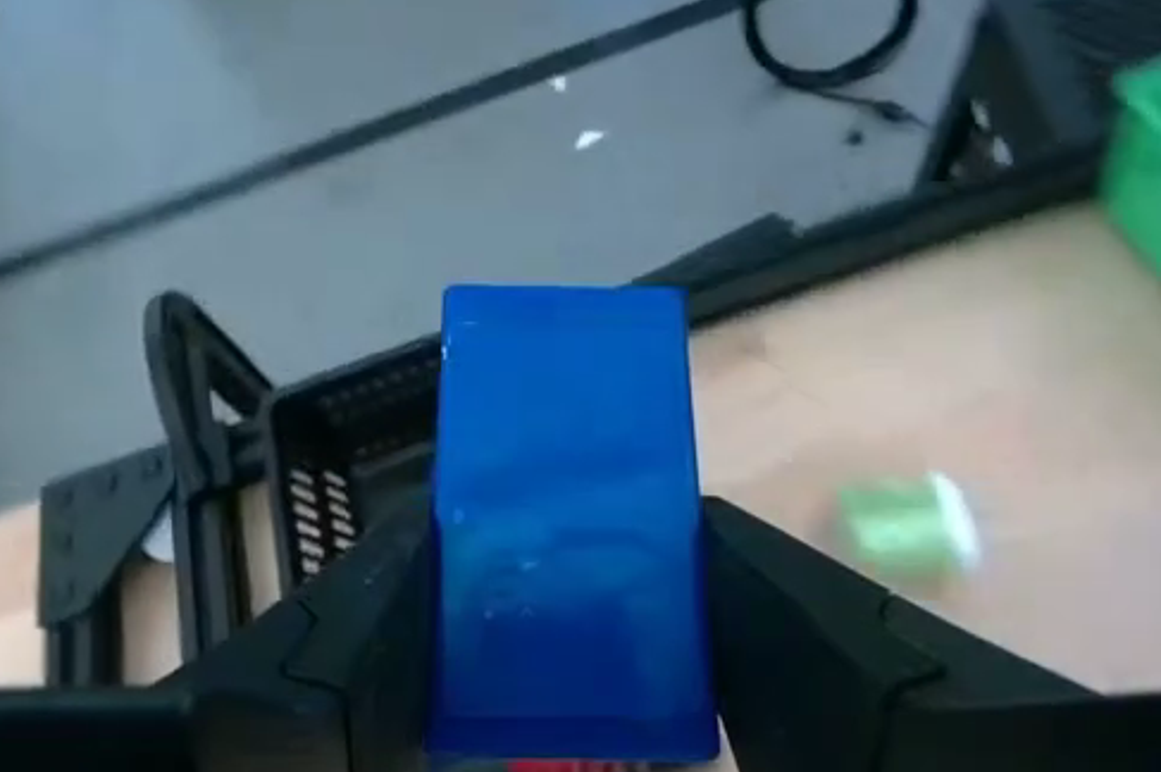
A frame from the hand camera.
Can I get the width of the blue rectangular block?
[1] 6cm
[2] 2cm
[3] 3cm
=> [3]
Given the blue rectangular block and the black bin, return the one farther from the camera.
[1] the black bin
[2] the blue rectangular block
=> [1]
Can you measure the black bin at (342,437) to the blue rectangular block at (568,501)?
[1] 38cm
[2] 21cm
=> [2]
Can you estimate how long the blue rectangular block is?
[1] 6cm
[2] 3cm
[3] 4cm
=> [1]
